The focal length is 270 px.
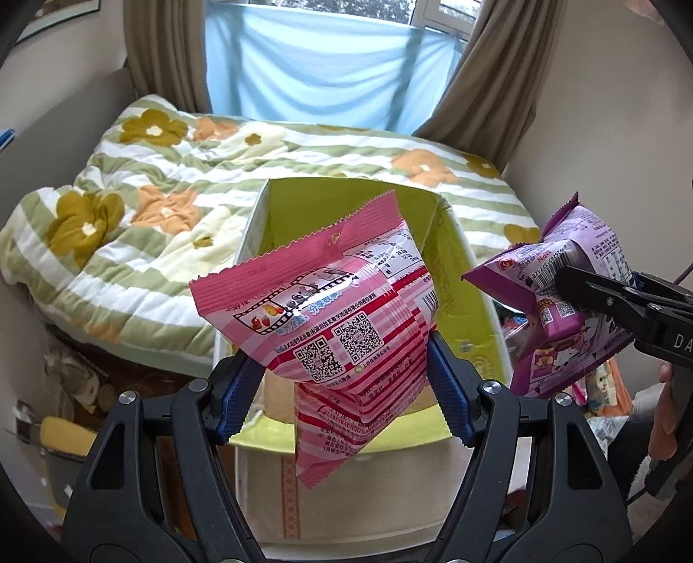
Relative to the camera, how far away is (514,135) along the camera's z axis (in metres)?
1.196

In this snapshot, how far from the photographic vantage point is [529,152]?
1.151m

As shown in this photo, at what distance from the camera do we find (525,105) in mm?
1059

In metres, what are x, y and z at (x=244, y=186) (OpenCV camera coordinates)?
(-0.345, -0.269, 0.830)

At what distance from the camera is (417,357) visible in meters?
0.107

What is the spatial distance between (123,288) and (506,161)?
187.2 cm

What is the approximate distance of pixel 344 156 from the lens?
1.036m

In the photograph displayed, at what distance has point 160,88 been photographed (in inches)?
36.26

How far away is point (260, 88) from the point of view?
1215 millimetres

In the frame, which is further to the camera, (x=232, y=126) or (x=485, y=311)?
(x=232, y=126)

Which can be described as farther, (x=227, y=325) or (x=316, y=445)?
(x=316, y=445)

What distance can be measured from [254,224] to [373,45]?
140.0cm

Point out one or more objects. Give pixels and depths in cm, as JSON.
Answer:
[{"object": "purple bag", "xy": [563, 303], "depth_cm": 12.2}, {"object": "pink striped snack bag", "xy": [329, 321], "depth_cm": 9.1}, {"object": "open green cardboard box", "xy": [454, 276], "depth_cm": 33.7}]

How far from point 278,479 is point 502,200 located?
4.210 ft

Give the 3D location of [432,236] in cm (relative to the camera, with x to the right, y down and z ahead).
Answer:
(13.6, -4.8, 40.6)

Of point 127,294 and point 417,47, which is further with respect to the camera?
point 417,47

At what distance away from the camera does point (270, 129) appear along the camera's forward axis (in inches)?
39.65

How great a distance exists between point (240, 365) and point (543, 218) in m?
1.452
